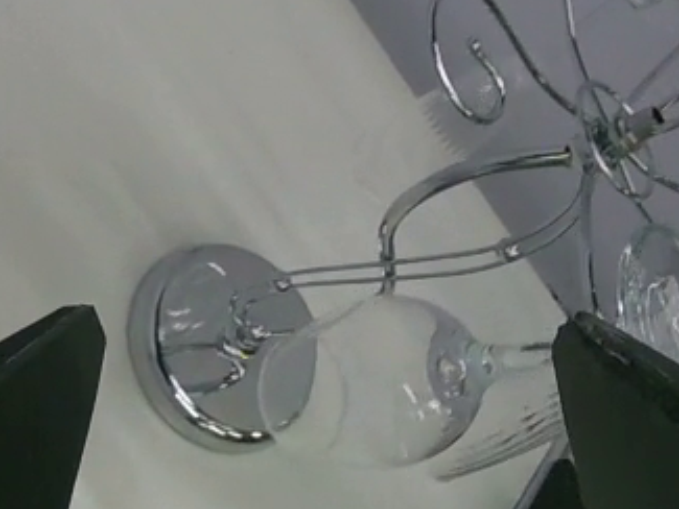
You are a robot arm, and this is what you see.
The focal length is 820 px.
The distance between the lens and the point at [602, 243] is 86.7 cm.
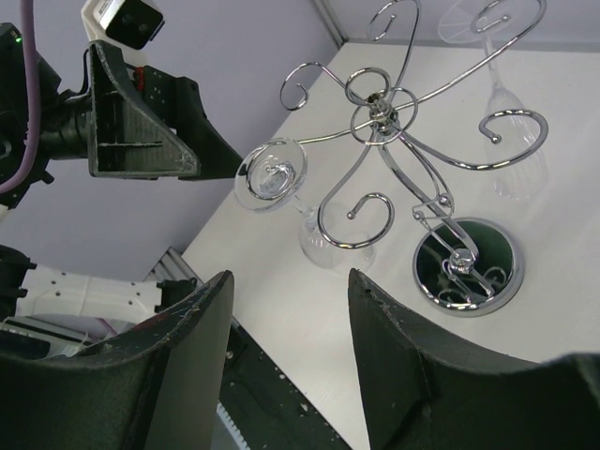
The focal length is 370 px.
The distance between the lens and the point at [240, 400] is 61.0 cm.
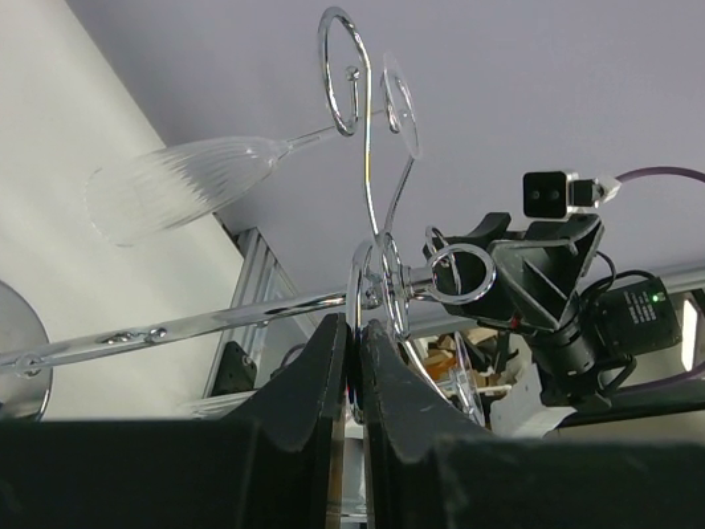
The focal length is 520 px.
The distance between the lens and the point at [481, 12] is 57.1 cm.
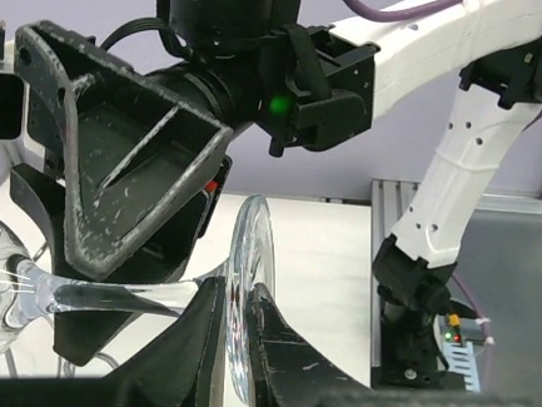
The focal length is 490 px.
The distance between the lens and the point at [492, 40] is 39.3 cm.
